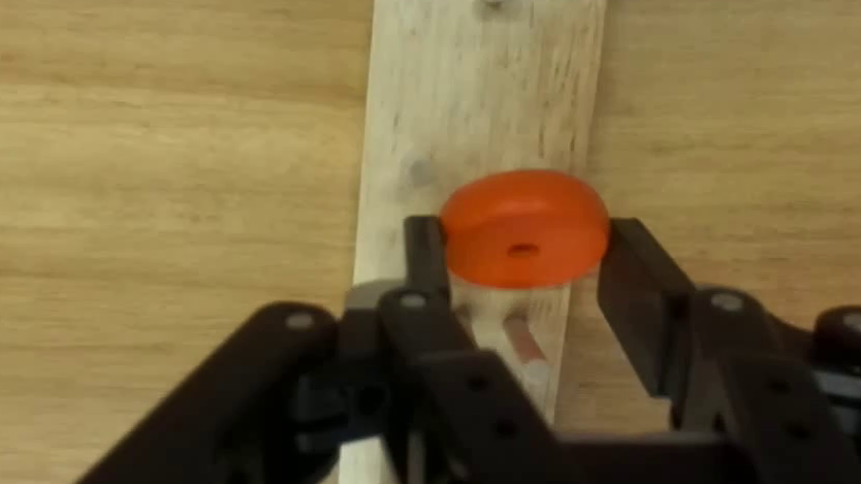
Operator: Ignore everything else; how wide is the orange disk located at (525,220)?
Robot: It measures about 3.4 cm.
